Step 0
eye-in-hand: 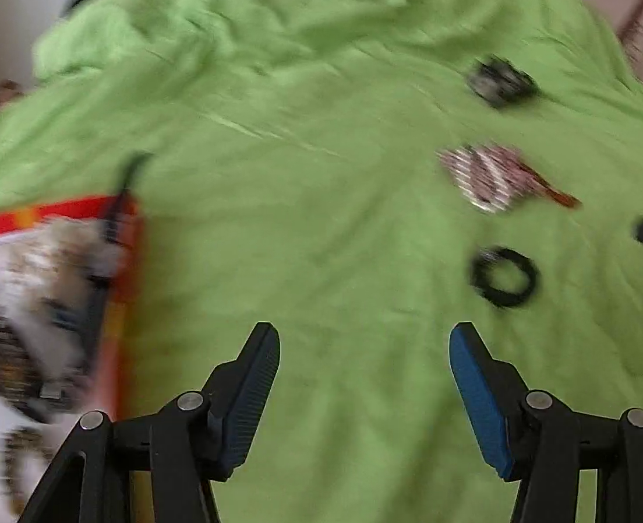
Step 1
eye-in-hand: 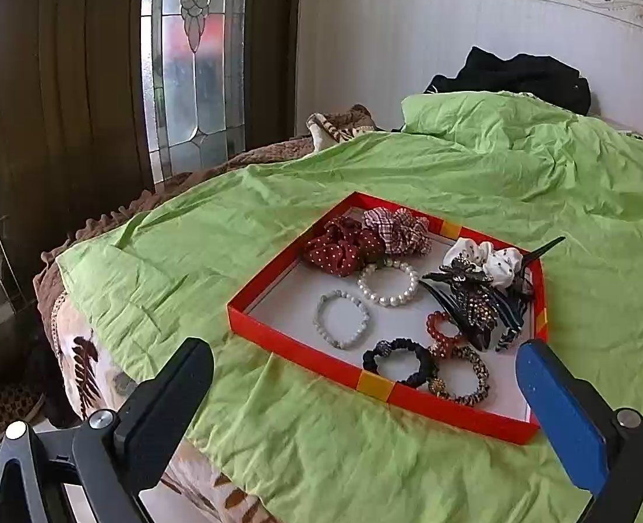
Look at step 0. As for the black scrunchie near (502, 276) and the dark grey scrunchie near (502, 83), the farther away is the dark grey scrunchie.
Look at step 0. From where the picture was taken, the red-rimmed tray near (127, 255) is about 22.5 centimetres away.
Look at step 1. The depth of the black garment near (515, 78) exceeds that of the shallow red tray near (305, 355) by 41.4 centimetres.
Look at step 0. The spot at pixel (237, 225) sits 27.0 centimetres from the camera.
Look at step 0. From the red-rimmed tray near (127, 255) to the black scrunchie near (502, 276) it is 26.7 centimetres.
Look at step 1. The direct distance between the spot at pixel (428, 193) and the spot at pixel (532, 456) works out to 45.4 centimetres.
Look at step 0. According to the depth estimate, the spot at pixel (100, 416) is 7.2 centimetres from the camera.
